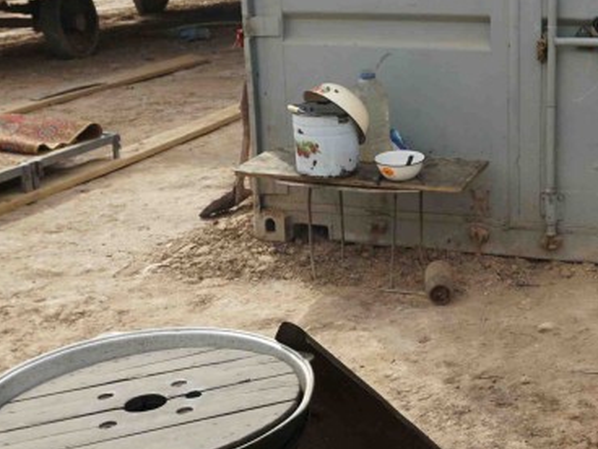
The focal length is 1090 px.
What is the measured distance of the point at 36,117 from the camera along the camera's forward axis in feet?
26.6

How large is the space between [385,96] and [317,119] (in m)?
0.42

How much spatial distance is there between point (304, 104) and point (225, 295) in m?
1.00

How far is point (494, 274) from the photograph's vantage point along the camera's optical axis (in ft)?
17.3

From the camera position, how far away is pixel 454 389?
14.0 feet

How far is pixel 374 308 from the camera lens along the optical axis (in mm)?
5091

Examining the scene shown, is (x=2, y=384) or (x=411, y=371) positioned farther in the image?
(x=411, y=371)

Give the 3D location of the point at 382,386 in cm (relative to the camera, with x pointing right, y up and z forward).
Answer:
(33, -64, 433)

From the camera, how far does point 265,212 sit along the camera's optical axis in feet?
19.3

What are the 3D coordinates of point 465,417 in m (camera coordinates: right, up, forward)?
(0.62, -0.73, 4.06)

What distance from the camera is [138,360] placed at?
3.02 m

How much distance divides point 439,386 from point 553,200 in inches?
52.8

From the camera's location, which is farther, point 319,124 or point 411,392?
point 319,124

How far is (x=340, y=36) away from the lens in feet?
18.0

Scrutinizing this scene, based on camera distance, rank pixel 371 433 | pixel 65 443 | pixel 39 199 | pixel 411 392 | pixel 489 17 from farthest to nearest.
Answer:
pixel 39 199, pixel 489 17, pixel 411 392, pixel 371 433, pixel 65 443

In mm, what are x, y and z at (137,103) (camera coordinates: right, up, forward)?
(-1369, 1057, 9893)

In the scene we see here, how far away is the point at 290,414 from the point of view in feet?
8.47

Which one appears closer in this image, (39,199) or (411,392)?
(411,392)

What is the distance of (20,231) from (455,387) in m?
3.14

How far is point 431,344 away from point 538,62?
4.71 feet

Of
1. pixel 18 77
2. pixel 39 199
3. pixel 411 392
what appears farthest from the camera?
pixel 18 77

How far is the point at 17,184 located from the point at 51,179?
0.21 meters

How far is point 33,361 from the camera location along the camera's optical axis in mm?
2923
